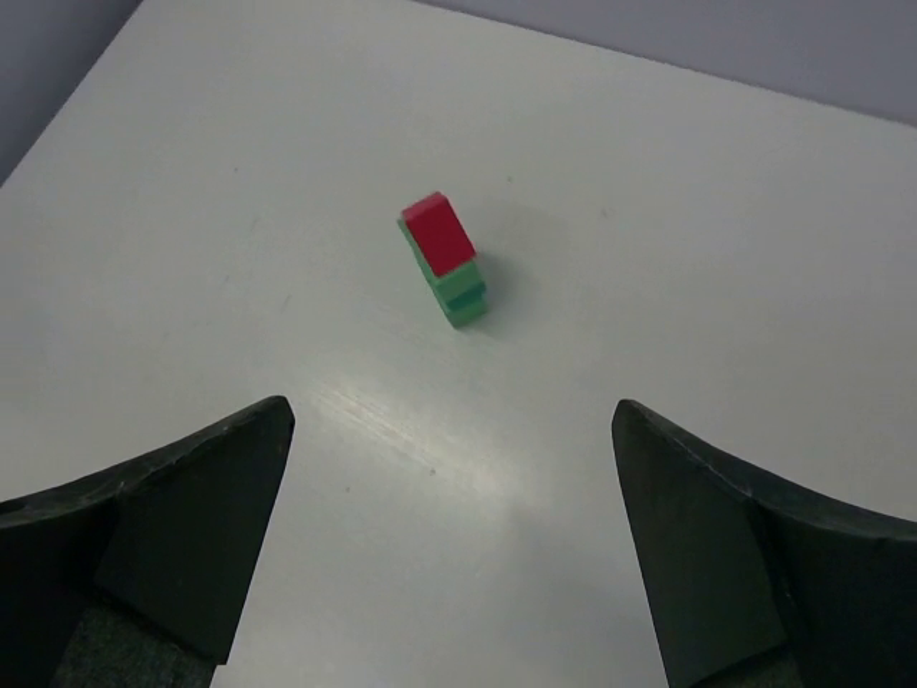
how far from the red block are the gripper tips right now
Give it in cm. 22.3 cm.
